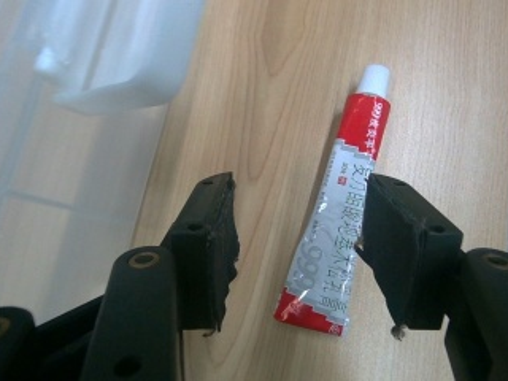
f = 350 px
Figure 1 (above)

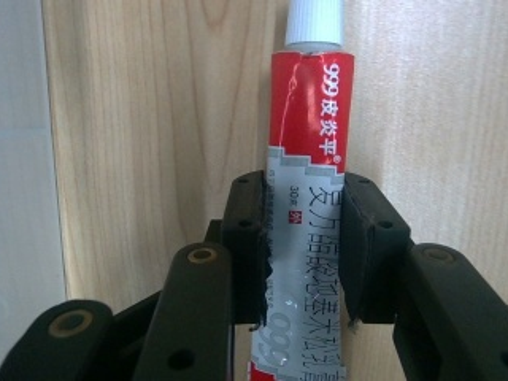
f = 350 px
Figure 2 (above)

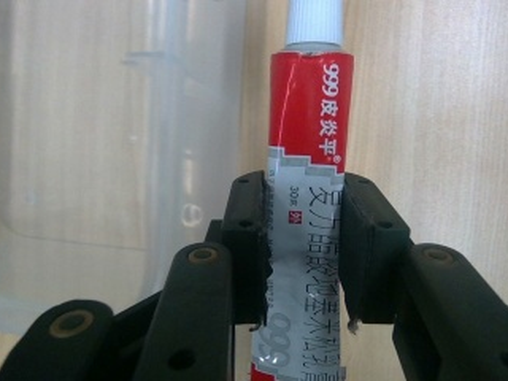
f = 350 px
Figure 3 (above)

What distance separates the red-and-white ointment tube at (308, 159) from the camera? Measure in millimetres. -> 92 mm.
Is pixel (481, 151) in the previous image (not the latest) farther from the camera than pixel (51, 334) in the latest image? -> Yes.
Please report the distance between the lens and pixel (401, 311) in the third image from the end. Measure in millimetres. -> 79 mm.
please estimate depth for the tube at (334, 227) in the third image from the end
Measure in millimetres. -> 153 mm.
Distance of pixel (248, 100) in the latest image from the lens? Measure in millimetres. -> 207 mm.
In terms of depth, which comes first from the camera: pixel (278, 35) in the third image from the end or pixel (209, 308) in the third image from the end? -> Pixel (209, 308) in the third image from the end.
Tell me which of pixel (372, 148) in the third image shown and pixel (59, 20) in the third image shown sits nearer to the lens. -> Pixel (372, 148) in the third image shown.
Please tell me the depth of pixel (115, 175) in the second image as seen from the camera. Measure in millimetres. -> 117 mm.
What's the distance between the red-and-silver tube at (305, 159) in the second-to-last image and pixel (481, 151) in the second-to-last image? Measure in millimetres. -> 60 mm.
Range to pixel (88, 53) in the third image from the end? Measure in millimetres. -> 91 mm.
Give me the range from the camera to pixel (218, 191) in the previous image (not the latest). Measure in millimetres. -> 115 mm.
